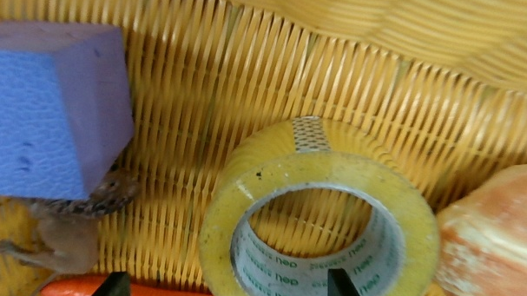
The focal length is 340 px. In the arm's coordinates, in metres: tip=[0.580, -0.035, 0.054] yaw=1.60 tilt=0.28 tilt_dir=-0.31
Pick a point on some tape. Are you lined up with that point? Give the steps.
Tape: pixel (273, 290)
Where the gripper would land: (230, 273)
Offset right in the image ≈ 0.021 m
Offset up in the image ≈ -0.025 m
Image right, in the arm's axes = (cos(yaw), sin(yaw)) = (cos(1.60), sin(1.60)) = (-0.029, 1.000)
Image up, in the arm's axes = (-sin(yaw), cos(yaw)) = (-1.000, -0.029)
Move = offset right * image right + offset up * image up = 0.021 * (-0.029, 1.000) + (-0.025) * (-1.000, -0.029) = (0.024, 0.022) m
Target = tip + move = (0.580, -0.035) + (0.024, 0.022) = (0.604, -0.013) m
Length of the move = sqrt(0.024^2 + 0.022^2) = 0.033 m
Lined up (within 0.02 m)? 0.033 >= 0.02, so no
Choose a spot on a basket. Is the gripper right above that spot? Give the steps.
Basket: pixel (251, 36)
Where the gripper would land: (230, 273)
Offset right in the image ≈ 0.008 m
Offset up in the image ≈ 0.108 m
Image right, in the arm's axes = (cos(yaw), sin(yaw)) = (cos(1.60), sin(1.60)) = (-0.029, 1.000)
Image up, in the arm's axes = (-sin(yaw), cos(yaw)) = (-1.000, -0.029)
Move = offset right * image right + offset up * image up = 0.008 * (-0.029, 1.000) + 0.108 * (-1.000, -0.029) = (-0.108, 0.005) m
Target = tip + move = (0.580, -0.035) + (-0.108, 0.005) = (0.472, -0.030) m
Length of the move = sqrt((-0.108)^2 + 0.005^2) = 0.108 m
Lined up (within 0.02 m)? 0.108 >= 0.02, so no
